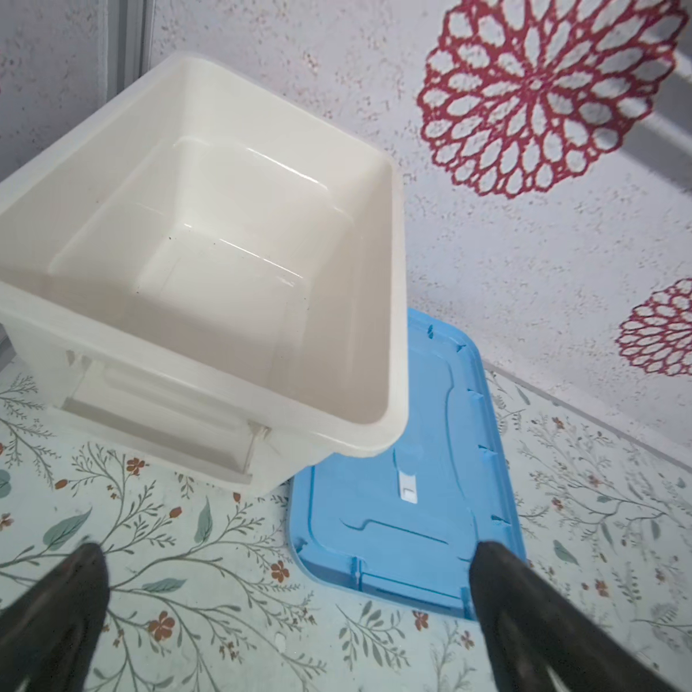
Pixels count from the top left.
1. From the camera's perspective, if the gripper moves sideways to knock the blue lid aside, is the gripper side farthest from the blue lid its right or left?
Left
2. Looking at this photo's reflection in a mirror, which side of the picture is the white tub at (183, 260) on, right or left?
Right
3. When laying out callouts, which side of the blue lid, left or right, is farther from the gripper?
Right
